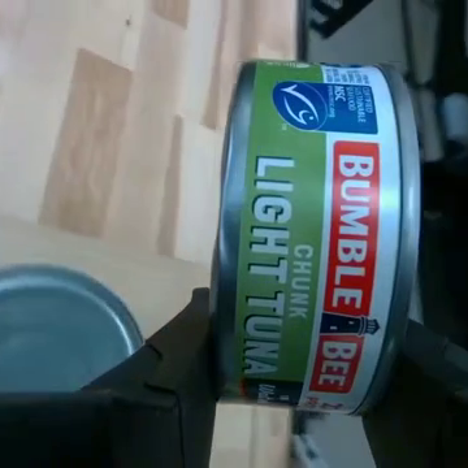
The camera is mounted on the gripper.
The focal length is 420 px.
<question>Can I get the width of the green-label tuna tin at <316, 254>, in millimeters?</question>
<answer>I'd estimate 32mm.</answer>
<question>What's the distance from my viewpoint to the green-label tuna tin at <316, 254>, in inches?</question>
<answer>2.7in, roughly.</answer>
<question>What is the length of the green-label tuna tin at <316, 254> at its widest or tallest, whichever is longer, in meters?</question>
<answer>I'd say 0.066m.</answer>
